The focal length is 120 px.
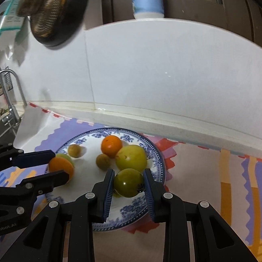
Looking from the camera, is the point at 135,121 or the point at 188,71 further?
the point at 135,121

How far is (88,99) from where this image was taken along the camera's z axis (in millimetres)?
301

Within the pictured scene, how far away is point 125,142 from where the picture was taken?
0.26 m

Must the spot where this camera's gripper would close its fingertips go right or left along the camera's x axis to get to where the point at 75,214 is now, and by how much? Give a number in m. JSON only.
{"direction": "left", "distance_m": 0.030}

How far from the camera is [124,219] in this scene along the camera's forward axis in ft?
0.42

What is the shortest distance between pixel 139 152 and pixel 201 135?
0.446 ft

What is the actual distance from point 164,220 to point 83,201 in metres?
0.05

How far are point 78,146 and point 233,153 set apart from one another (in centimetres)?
33.1

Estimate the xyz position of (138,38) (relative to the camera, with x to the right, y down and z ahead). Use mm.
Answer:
(15, -163, 175)

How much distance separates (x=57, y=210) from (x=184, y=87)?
23.8cm

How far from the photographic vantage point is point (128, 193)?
0.11 metres

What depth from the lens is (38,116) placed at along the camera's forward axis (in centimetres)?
32.0

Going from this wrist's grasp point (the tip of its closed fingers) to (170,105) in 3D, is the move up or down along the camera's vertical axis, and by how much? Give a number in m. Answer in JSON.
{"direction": "up", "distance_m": 0.095}

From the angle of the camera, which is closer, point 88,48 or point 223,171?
point 223,171

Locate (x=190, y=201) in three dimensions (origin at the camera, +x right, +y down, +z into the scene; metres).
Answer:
(0.091, 0.105, 0.150)

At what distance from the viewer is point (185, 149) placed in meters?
0.23

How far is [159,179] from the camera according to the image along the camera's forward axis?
0.571 feet

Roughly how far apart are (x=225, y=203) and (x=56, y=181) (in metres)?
0.24

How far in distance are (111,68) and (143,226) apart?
27.9 centimetres

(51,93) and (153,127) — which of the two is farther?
(51,93)

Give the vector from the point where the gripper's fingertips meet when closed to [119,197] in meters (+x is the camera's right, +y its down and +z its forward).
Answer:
(-0.015, 0.052, 0.036)

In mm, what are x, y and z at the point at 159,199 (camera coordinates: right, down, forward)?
(19, 45, 71)

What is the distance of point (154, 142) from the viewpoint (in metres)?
0.25

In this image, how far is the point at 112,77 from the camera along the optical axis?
9.47 inches

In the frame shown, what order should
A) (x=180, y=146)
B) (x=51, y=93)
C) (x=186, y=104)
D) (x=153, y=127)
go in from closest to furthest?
(x=186, y=104), (x=180, y=146), (x=153, y=127), (x=51, y=93)

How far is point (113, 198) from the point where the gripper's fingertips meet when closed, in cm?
6.8

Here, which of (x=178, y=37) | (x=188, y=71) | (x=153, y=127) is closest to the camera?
(x=178, y=37)
